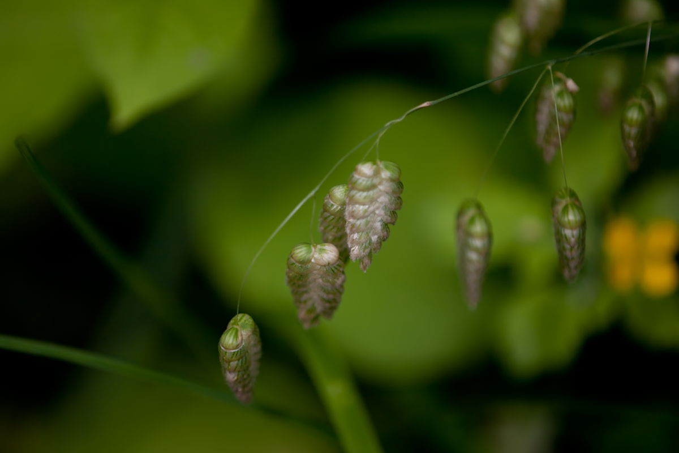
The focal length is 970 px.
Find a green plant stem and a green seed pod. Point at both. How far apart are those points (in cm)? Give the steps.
Green plant stem: at (119, 261), depth ≈ 16.1 cm
Green seed pod: at (371, 208), depth ≈ 11.1 cm
Gap across the image ≈ 4.1 cm
Depth gap = 16.1 − 11.1 = 5.0 cm
Straight-line distance = √(gap across the image² + depth gap²) = √(4.1² + 5.0²) = 6.5 cm
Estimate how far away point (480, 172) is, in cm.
21.3
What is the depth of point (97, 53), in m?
0.167
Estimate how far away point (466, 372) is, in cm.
21.9
